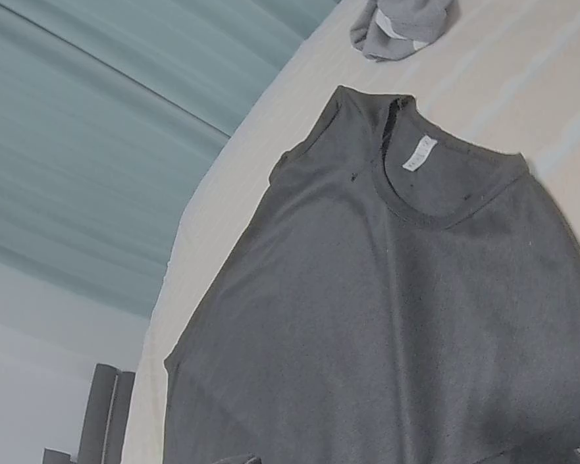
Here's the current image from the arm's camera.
Could you estimate how much farther the surface at (229,94) is from the camera than the surface at (532,11)?
(A) 140.2 centimetres
(B) 79.1 centimetres
(C) 44.6 centimetres
A
What's the depth to the surface at (199,416)?
(A) 27.4 centimetres
(B) 61.0 centimetres
(C) 40.9 centimetres
C
How far would I have to move to get from the surface at (532,11) to the surface at (301,399) in a straight line?
(A) 38.1 centimetres
(B) 10.3 centimetres
(C) 5.3 centimetres
(D) 19.8 centimetres
A
